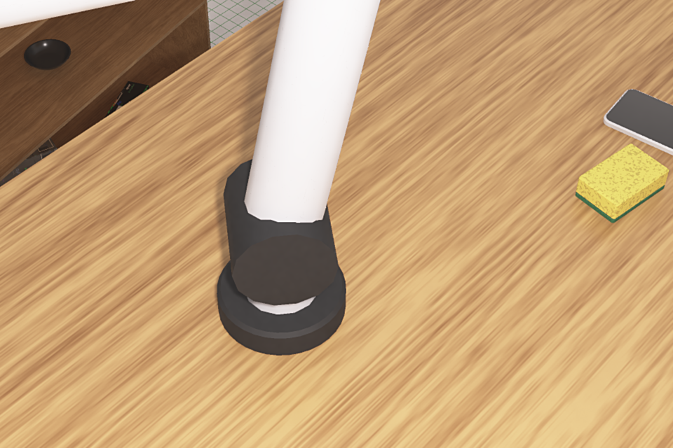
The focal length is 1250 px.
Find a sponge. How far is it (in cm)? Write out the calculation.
Pixel: (621, 183)
Endpoints: (588, 205), (654, 159)
Apparent size = sqrt((654 - 588)^2 + (205 - 159)^2) = 80 px
Physical size: about 9.2 cm
Distance = focal length * physical size / apparent size = 1250 * 9.2 / 80 = 143.8 cm
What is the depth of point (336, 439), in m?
1.163
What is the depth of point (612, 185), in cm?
135.4
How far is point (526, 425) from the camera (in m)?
1.175
